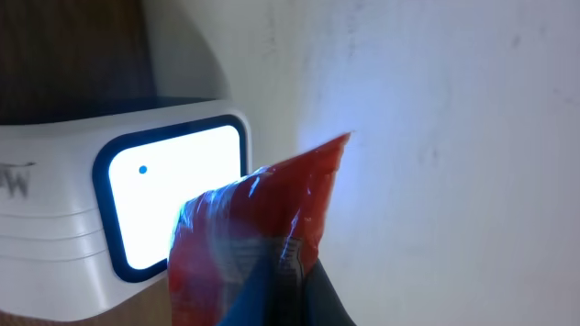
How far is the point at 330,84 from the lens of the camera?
195 millimetres

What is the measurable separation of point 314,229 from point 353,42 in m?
0.133

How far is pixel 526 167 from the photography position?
0.179 metres

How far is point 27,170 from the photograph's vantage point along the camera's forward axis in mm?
105

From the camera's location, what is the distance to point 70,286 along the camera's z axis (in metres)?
0.123

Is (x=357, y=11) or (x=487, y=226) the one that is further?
(x=487, y=226)

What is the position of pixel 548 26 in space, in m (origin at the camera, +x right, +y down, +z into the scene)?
(0.131, -0.069, 0.151)

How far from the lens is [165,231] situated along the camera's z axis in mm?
151

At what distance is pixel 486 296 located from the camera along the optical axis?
219 mm

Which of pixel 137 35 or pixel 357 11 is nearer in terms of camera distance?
pixel 357 11

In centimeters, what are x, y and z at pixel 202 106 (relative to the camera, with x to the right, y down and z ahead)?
(-4.6, -2.9, 15.5)

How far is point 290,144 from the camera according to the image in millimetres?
221

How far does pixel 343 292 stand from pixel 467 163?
0.150 m

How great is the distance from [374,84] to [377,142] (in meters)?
0.039

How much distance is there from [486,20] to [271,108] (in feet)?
0.446

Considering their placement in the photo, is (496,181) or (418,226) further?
(418,226)

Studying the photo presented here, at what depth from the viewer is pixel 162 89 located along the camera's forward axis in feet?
0.759

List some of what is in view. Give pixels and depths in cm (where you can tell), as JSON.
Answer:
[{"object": "snack packet", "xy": [253, 246]}, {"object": "white scanner", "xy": [174, 195], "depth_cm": 15.2}]
